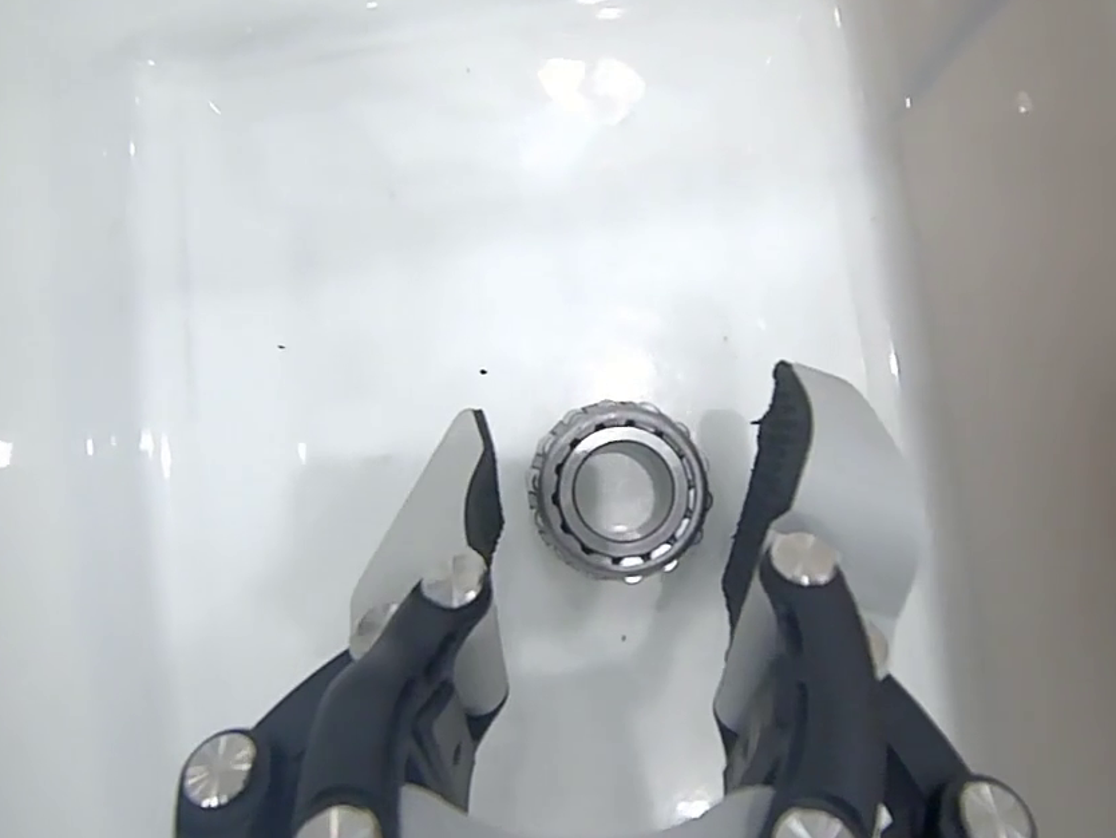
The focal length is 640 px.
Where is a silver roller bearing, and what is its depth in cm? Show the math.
Position in the image: (618, 489)
Endpoints: (530, 491), (708, 491)
Size in the image = 708 - 530 = 178 px
Real size ~ 3.5 cm
Depth = focal length * real size / size in the image = 640 * 3.5 / 178 = 12.6 cm
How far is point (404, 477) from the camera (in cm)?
13.9
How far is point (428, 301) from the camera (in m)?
0.142
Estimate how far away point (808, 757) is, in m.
0.064
